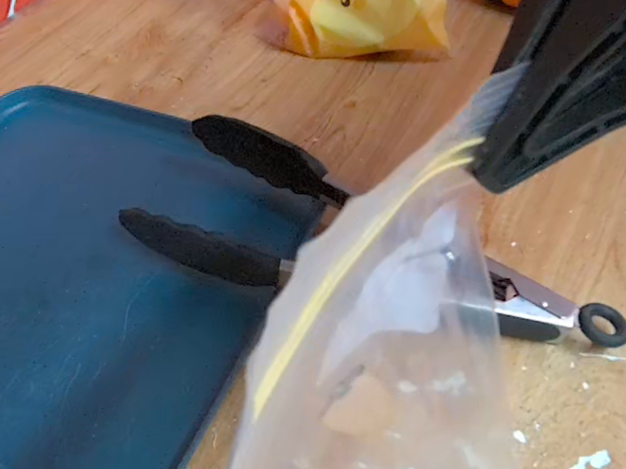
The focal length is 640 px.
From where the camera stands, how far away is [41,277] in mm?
347

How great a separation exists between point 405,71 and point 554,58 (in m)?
0.35

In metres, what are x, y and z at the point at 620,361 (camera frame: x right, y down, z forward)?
(0.141, 0.058, 0.336)

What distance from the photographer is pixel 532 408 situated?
314 millimetres

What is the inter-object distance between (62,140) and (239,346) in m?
0.22

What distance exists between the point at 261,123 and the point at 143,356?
20.5 centimetres

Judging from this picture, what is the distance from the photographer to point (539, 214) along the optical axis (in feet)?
1.33

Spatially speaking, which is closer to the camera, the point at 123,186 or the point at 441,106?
the point at 123,186

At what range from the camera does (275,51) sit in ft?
1.75

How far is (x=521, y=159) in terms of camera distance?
0.18 m

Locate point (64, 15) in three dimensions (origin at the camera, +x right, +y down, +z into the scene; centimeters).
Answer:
(-23.4, -19.1, 57.4)

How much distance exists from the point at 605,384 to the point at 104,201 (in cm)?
28.9

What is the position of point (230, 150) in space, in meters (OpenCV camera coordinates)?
(-0.055, -0.049, 0.408)

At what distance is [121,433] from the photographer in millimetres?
284

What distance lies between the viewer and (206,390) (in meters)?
0.30

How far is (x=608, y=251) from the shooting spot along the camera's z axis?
387 mm

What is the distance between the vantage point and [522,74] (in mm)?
175

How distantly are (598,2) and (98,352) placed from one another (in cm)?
25.2

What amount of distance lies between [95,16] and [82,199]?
250 millimetres
